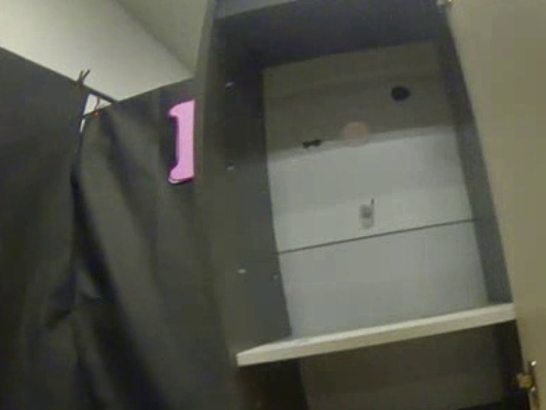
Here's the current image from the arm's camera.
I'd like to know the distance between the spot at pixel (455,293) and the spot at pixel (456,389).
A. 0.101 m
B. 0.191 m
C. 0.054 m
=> B
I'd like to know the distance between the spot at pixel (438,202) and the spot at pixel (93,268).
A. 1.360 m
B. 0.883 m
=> B
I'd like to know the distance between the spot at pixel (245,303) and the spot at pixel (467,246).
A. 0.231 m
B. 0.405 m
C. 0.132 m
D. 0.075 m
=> B
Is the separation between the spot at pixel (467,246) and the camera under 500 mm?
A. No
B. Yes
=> A
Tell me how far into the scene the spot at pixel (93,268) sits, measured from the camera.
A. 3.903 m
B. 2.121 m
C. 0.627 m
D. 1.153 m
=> D
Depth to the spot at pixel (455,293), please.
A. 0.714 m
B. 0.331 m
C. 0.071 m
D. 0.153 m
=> A
